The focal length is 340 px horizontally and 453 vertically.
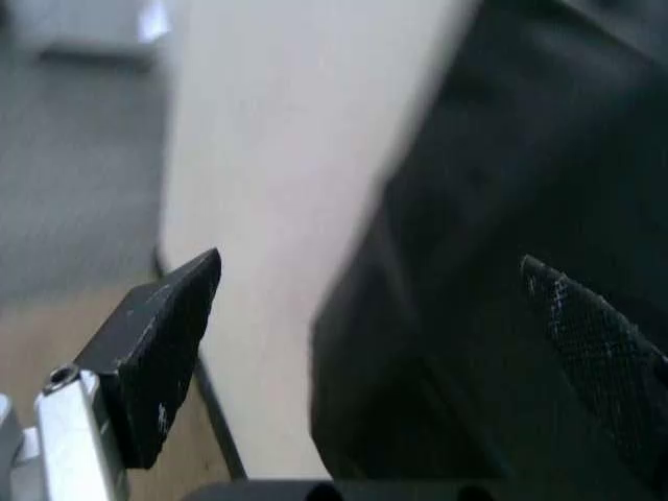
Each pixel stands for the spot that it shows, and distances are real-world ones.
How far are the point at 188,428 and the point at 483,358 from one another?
58.7 cm

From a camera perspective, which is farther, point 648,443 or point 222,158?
point 222,158

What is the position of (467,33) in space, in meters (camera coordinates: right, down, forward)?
(0.071, -0.085, 0.176)

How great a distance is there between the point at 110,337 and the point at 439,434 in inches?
6.45

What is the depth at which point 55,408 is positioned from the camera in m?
0.062

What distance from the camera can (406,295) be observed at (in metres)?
0.200

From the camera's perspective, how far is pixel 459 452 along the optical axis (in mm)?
178

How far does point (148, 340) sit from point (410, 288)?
0.150 m

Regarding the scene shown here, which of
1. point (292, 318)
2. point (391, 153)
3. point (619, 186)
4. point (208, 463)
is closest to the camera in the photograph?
point (619, 186)

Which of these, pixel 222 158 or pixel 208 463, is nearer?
pixel 222 158

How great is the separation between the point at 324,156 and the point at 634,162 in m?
0.197

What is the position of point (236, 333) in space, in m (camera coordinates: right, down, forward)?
(-0.132, 0.084, 0.467)

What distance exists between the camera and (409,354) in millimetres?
196

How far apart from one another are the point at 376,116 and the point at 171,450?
1.870 ft

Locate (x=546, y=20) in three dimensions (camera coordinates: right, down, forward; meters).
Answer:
(0.093, -0.076, 0.146)

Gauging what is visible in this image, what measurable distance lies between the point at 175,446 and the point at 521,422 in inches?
23.32

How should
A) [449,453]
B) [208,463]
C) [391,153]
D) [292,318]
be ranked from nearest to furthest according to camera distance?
[449,453] → [391,153] → [292,318] → [208,463]

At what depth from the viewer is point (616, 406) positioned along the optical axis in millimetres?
78

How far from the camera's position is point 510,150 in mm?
162

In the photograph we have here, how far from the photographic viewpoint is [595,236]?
14.1 cm

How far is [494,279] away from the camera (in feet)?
0.559

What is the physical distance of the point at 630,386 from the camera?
74 millimetres
